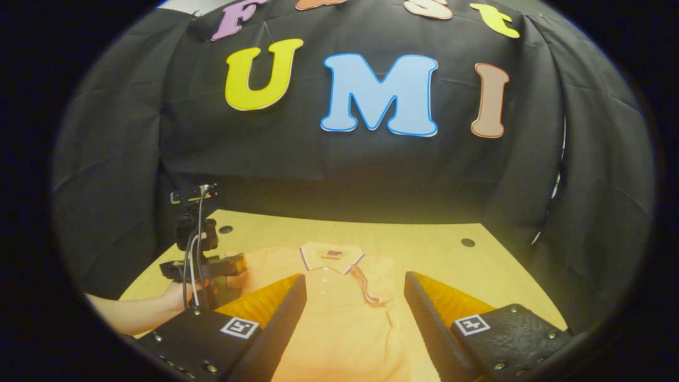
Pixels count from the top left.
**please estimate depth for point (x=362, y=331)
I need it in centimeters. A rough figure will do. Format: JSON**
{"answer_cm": 30}

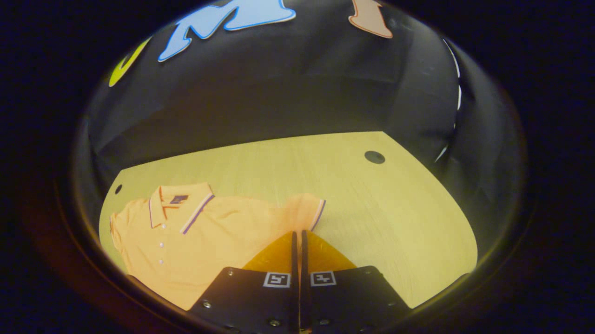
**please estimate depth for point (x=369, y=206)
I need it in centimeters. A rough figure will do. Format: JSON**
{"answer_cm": 22}

